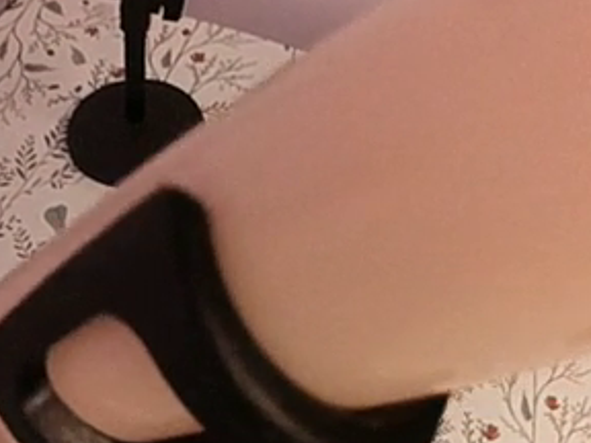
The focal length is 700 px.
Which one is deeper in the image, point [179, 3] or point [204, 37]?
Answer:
point [204, 37]
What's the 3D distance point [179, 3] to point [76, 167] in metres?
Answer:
0.161 metres
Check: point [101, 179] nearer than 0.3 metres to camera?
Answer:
no
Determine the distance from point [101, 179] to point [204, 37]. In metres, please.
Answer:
0.205 metres
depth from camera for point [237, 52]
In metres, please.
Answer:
0.659 metres
